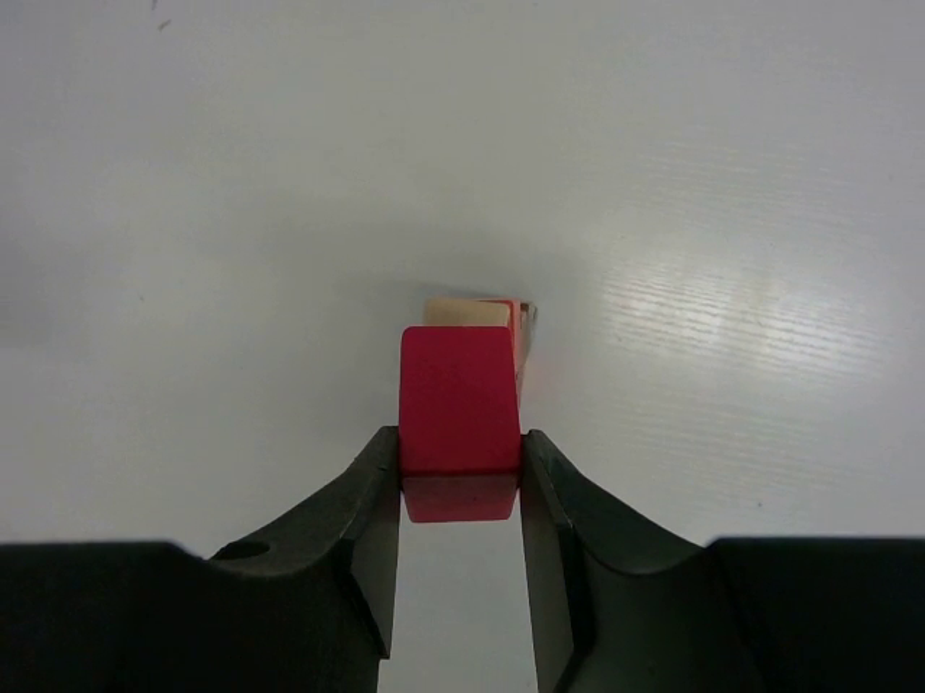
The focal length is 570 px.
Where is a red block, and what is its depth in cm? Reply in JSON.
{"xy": [457, 400], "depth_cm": 14.3}
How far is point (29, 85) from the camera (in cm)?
38.9
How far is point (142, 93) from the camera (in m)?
0.375
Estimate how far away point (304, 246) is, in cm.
36.6
